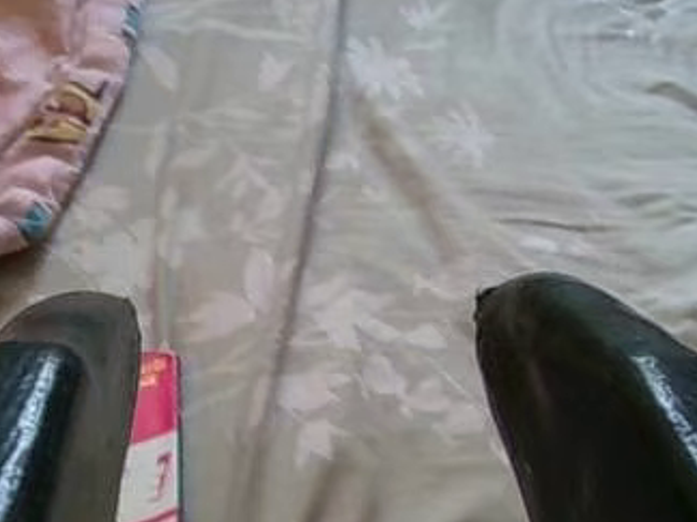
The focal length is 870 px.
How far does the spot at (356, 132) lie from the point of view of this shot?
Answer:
0.62 m
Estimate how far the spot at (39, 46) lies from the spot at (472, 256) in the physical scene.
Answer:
0.35 m
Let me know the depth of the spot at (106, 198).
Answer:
0.54 m
